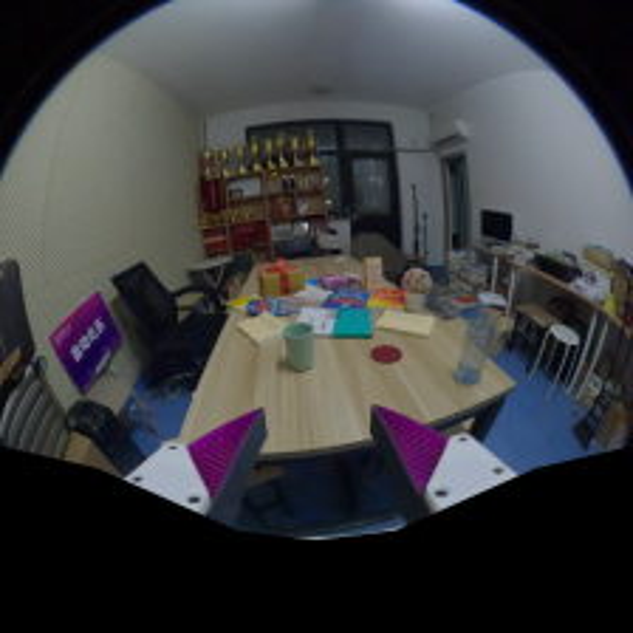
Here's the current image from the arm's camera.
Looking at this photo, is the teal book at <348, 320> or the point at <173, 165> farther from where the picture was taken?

That's the point at <173, 165>.

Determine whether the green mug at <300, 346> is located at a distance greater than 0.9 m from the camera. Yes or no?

No.

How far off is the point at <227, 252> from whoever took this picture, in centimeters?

About 338.6 cm.

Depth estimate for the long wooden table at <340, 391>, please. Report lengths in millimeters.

553 mm from the camera.

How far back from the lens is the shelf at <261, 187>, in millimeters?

Its depth is about 3191 mm.

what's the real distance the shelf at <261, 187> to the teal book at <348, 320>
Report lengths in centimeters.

Close to 312.8 cm.

